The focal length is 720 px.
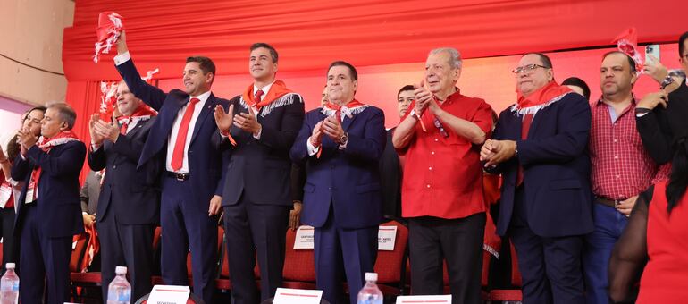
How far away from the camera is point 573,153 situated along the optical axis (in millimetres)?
3143

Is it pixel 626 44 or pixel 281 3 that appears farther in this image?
pixel 281 3

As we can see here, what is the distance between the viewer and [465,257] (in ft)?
10.6

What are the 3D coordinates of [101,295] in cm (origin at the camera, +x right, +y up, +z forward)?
(-171, -101, 510)

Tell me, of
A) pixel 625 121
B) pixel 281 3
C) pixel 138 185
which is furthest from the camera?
pixel 281 3

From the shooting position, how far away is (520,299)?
361 centimetres

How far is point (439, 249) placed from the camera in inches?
132

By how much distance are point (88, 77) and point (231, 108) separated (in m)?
3.81

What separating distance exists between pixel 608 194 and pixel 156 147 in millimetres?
2427

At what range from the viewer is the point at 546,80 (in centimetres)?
345

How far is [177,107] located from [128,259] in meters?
0.92

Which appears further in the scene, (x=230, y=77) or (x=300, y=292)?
(x=230, y=77)

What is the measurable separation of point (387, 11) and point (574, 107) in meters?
2.87

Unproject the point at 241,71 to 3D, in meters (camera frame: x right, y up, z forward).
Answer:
(-0.91, 0.72, 6.43)

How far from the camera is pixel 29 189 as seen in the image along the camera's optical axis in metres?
4.59

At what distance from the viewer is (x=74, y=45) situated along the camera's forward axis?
285 inches

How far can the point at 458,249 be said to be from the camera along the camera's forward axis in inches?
128

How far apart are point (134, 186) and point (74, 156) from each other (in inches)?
22.9

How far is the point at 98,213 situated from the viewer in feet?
14.4

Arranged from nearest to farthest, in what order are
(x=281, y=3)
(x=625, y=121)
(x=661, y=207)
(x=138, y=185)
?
1. (x=661, y=207)
2. (x=625, y=121)
3. (x=138, y=185)
4. (x=281, y=3)

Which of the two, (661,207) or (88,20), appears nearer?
(661,207)

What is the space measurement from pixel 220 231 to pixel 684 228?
339 cm

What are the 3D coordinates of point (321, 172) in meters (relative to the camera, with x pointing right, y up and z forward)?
(-0.12, -0.10, 3.68)
